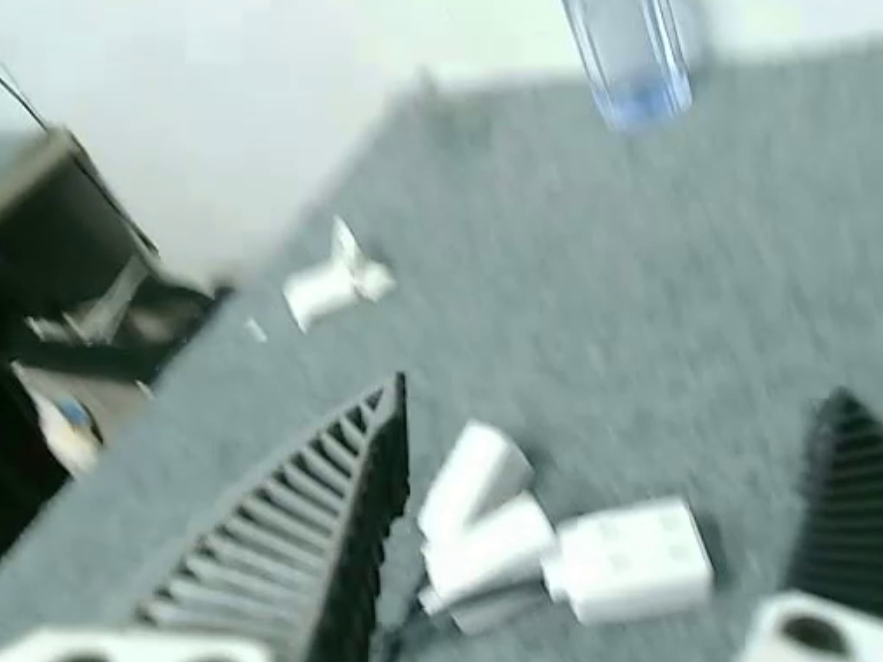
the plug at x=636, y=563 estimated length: 5.8 cm
